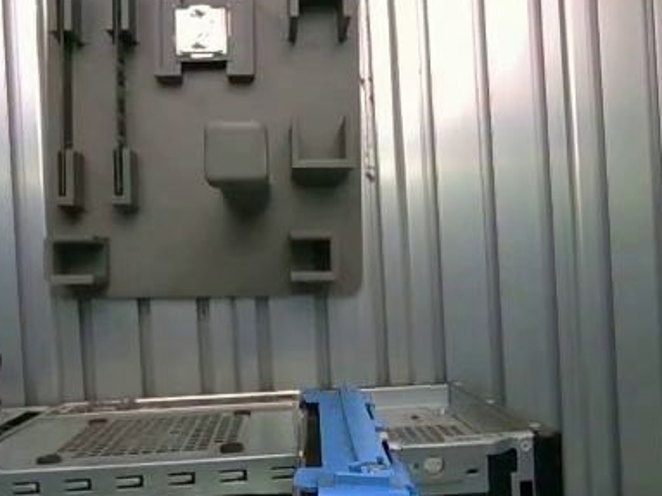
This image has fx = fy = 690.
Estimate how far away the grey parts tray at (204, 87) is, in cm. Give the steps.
True size ~ 20.1 cm
Opposite edges: (49, 134), (358, 129)
Apparent size = sqrt((358 - 49)**2 + (134 - 129)**2) = 309 px
Depth = focal length * true size / apparent size = 690 * 20.1 / 309 = 44.9 cm
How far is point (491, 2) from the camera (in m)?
0.471
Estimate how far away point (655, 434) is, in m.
0.476
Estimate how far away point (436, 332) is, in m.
0.471
